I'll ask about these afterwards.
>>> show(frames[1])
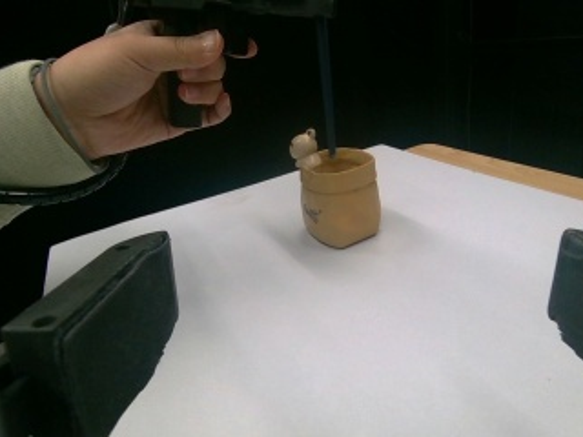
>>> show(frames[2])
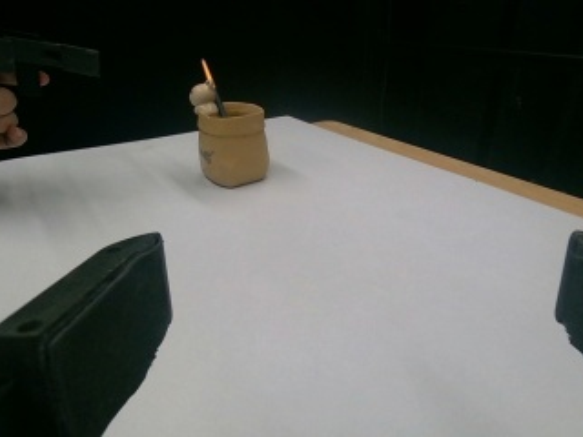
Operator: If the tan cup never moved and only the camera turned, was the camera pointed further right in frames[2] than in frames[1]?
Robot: yes
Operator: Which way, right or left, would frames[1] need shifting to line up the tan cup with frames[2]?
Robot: left
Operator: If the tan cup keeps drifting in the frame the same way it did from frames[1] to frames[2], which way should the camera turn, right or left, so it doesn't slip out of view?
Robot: left
